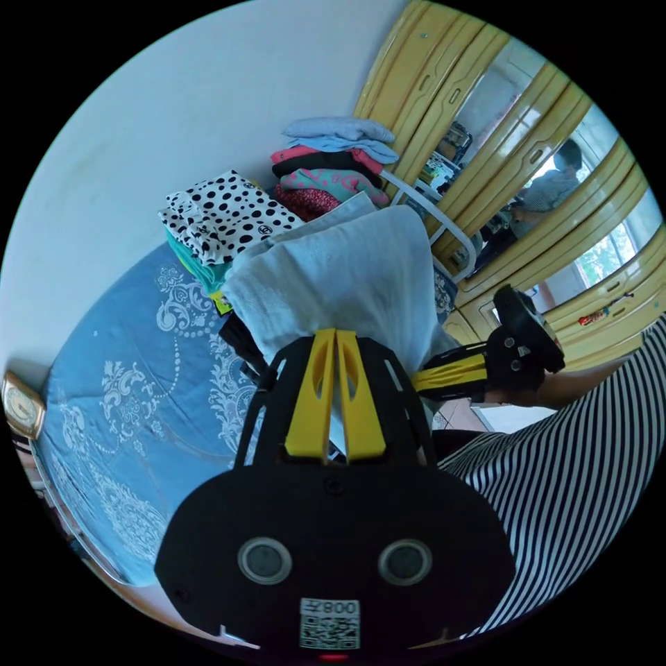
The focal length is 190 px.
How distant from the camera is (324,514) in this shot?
0.040 meters

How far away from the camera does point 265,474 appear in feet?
0.159

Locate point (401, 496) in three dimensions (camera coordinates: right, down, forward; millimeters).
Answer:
(19, 45, 43)

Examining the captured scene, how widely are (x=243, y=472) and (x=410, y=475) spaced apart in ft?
0.169

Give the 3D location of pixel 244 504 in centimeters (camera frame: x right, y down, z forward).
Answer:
(-2.6, 4.6, 4.0)

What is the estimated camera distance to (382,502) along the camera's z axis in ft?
0.139

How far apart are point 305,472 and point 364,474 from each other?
1.8 cm

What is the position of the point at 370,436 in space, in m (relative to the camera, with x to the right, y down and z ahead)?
(0.013, 0.036, 0.067)

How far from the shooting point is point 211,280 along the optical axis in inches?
19.47

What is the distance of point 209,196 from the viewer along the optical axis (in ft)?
1.693

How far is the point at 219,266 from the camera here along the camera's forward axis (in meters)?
0.496

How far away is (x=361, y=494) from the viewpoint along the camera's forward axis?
0.045 meters

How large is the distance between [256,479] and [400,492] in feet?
0.141

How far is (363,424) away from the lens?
2.79 inches

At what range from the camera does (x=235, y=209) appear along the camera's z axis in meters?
0.572
